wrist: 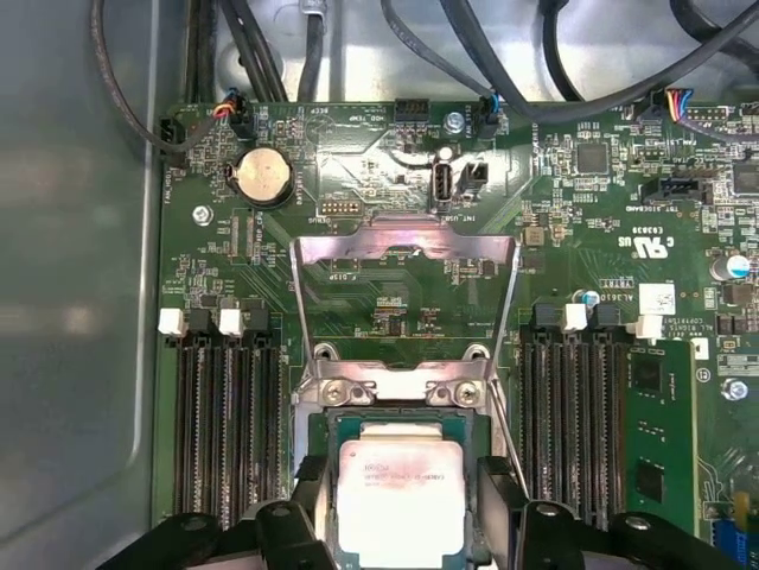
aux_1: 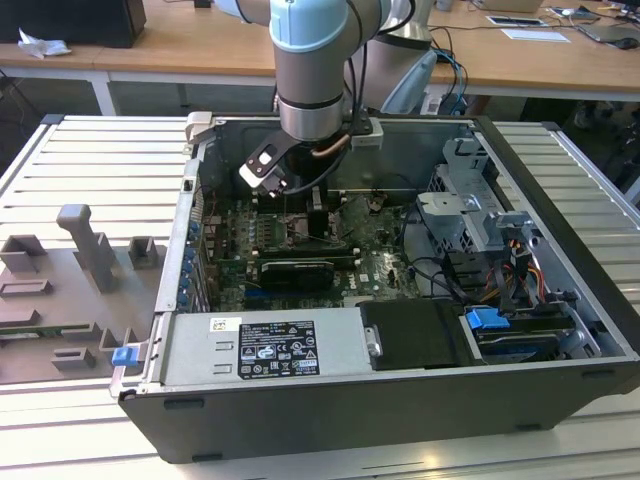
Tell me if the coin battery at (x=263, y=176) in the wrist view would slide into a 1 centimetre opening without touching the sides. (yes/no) no
